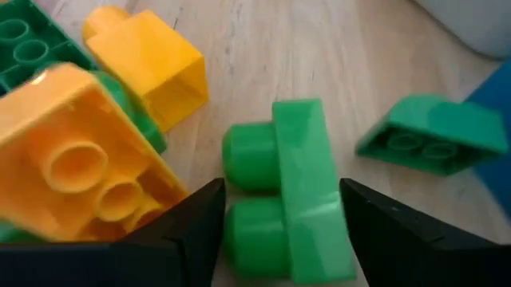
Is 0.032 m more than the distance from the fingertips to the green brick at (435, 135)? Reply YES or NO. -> NO.
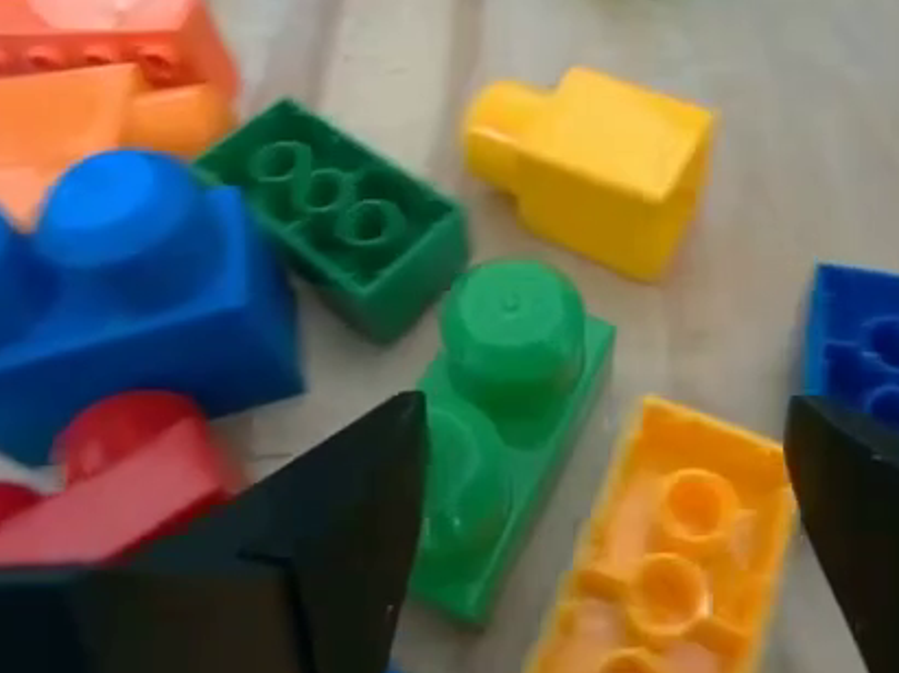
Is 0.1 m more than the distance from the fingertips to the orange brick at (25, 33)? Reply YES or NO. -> NO.
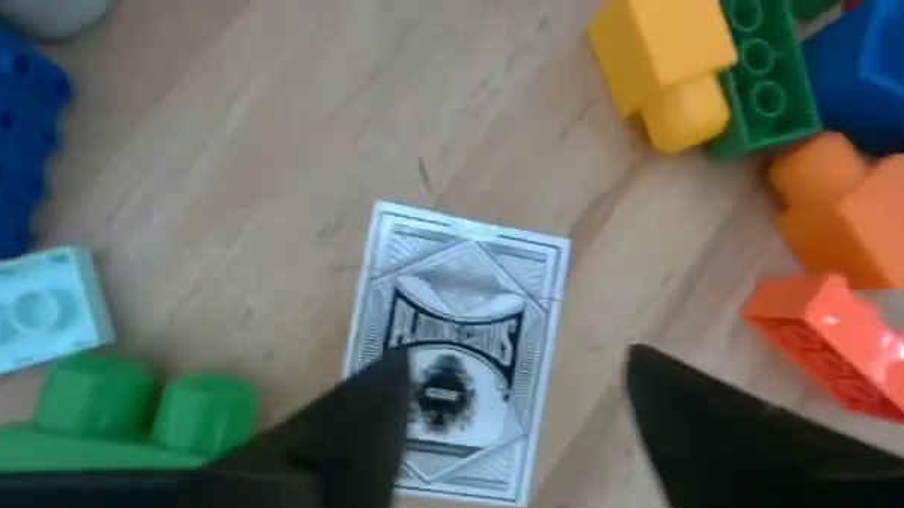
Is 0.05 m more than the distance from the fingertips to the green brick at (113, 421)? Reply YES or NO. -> NO.
